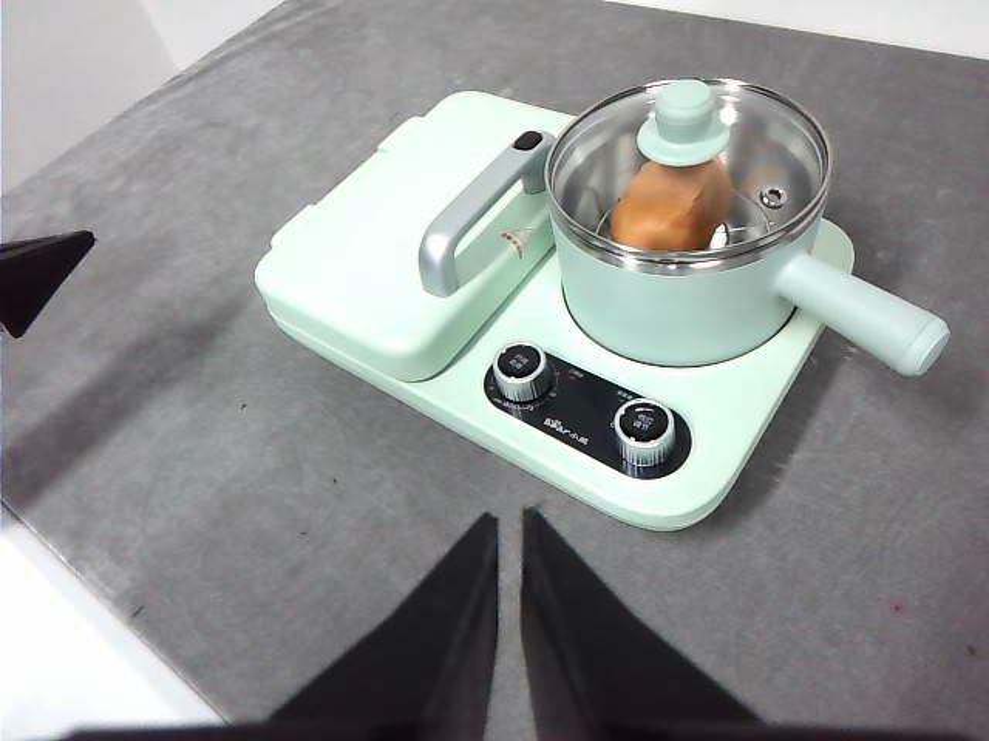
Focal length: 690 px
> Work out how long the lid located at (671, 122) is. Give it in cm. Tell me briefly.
In real life, the lid located at (671, 122) is about 15.4 cm long.
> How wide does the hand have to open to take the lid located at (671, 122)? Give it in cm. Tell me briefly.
The physical width of the lid located at (671, 122) comes out to 10.0 cm.
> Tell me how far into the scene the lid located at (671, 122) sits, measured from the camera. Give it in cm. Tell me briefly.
The range from the camera to the lid located at (671, 122) is 36.1 cm.
